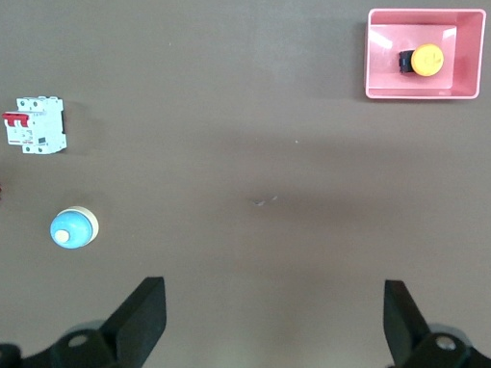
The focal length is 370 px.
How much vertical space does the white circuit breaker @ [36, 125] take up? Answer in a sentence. As it sits, the white circuit breaker @ [36, 125] is 6.8 cm tall.
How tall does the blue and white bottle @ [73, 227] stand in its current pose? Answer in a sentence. The blue and white bottle @ [73, 227] rises 4.8 cm from the table.
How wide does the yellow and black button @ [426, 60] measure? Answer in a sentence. The yellow and black button @ [426, 60] has a width of 3.6 cm.
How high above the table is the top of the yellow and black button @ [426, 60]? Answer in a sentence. Measured up from the table, the highest point of the yellow and black button @ [426, 60] is at 7.9 cm.
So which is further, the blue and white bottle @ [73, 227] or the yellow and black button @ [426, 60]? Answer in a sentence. Checking the blue and white bottle @ [73, 227] against the yellow and black button @ [426, 60], the farther from the camera turns out to be the blue and white bottle.
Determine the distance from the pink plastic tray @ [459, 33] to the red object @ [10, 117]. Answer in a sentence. distance from the pink plastic tray @ [459, 33] to the red object @ [10, 117] is roughly 61.5 cm
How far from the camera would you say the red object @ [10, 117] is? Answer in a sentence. The picture puts the red object @ [10, 117] at a depth of 48.6 cm.
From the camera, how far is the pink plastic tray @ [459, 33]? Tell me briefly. The pink plastic tray @ [459, 33] sits 51.3 cm from the camera.
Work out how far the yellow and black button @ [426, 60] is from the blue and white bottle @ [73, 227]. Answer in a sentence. The Euclidean distance from the yellow and black button @ [426, 60] to the blue and white bottle @ [73, 227] measures 54.7 cm.
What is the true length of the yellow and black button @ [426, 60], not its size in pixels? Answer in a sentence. Physically, the yellow and black button @ [426, 60] is about 5.7 cm in length.
